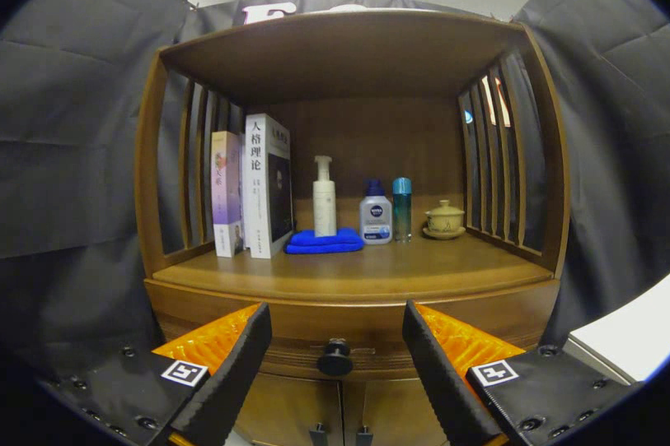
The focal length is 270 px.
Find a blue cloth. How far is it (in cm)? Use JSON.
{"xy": [345, 242], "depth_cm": 45.9}
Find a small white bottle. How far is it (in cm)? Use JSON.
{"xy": [323, 184], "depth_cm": 51.4}
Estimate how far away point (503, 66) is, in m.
0.341
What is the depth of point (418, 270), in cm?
34.3
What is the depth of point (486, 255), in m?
0.376
